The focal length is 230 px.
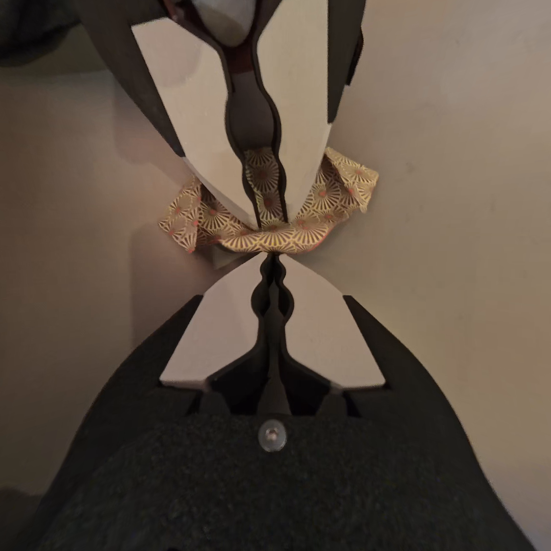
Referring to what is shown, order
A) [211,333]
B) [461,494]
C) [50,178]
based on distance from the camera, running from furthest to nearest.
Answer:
[50,178], [211,333], [461,494]

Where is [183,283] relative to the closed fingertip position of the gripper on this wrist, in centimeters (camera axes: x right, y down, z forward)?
(-5.7, 1.5, 0.2)

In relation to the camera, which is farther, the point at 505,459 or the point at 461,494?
the point at 505,459

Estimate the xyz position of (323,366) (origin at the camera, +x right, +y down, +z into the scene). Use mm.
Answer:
(14, 27, 68)

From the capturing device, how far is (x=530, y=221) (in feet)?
0.485

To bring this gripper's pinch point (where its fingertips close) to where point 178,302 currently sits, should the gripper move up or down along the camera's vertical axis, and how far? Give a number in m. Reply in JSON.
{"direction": "down", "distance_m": 0.028}

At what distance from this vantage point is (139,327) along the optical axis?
142 millimetres

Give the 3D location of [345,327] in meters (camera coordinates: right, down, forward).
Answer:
(0.025, 0.018, 0.080)

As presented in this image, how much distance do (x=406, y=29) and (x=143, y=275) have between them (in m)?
0.248

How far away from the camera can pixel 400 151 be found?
0.505 feet

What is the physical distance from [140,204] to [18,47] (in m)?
0.139

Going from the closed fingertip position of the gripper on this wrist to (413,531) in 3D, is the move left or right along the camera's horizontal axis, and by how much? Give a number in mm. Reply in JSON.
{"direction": "right", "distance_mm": 23}

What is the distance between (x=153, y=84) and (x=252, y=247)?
0.082 m

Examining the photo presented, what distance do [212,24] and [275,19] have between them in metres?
0.034

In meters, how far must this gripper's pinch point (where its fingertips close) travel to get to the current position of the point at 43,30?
0.215

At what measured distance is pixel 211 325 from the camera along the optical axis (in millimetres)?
80

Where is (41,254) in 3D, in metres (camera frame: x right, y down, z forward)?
(-0.149, -0.013, 0.147)

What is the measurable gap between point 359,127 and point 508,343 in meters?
0.165

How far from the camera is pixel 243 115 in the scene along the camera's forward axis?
0.157m

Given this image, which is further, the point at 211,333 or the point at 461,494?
the point at 211,333

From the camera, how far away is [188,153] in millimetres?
102

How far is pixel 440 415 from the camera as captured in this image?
0.186 ft

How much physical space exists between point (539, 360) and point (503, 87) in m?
0.181

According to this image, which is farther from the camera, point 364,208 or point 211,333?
point 364,208

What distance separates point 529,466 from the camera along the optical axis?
13.1cm

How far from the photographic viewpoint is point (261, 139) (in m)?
0.155

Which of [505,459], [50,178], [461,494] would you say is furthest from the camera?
[50,178]
